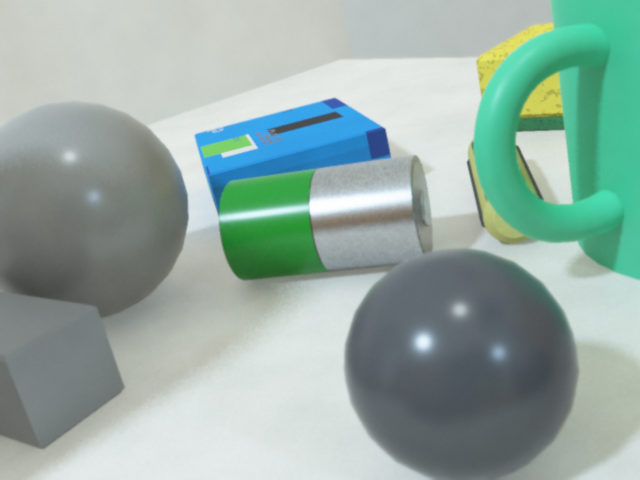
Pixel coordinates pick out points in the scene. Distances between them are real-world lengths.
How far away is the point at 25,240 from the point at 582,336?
0.15 m

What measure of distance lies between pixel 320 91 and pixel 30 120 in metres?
0.34

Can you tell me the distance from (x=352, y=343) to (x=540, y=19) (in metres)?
3.00

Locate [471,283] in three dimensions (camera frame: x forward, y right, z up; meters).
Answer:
(0.136, 0.026, -0.007)

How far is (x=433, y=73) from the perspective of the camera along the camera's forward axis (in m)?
0.53

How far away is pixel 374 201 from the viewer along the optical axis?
234 millimetres

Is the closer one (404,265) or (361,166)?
(404,265)

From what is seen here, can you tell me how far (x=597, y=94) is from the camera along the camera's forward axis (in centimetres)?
20.0

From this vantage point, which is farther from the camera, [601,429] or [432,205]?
[432,205]

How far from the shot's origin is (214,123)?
528mm

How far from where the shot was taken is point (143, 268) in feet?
0.79

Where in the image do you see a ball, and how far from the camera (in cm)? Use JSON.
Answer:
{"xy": [87, 206], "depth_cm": 22.5}

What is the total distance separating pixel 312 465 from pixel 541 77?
0.332 feet

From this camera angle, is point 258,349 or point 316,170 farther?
point 316,170

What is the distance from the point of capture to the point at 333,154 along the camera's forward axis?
30.9 centimetres

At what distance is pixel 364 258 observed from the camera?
0.794 ft

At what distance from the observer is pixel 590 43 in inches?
7.43

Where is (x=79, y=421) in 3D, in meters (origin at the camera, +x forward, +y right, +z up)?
(0.202, -0.060, -0.046)
